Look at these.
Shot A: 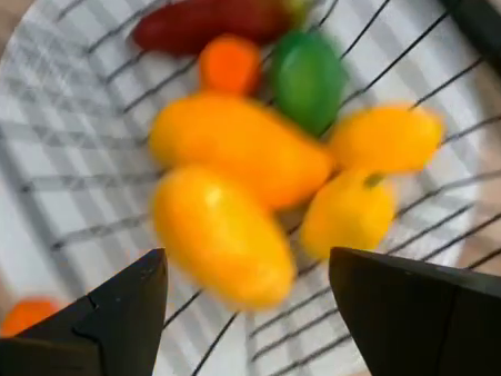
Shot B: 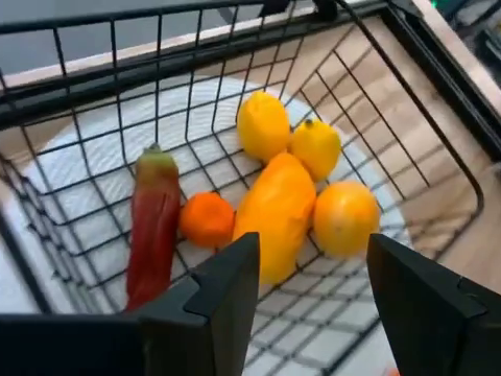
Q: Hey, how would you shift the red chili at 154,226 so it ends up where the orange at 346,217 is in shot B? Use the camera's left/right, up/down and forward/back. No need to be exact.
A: 14 cm right; 0 cm up; 4 cm forward
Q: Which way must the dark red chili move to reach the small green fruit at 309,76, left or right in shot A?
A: right
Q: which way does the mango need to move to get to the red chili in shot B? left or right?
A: left
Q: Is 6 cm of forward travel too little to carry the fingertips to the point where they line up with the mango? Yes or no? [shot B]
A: yes
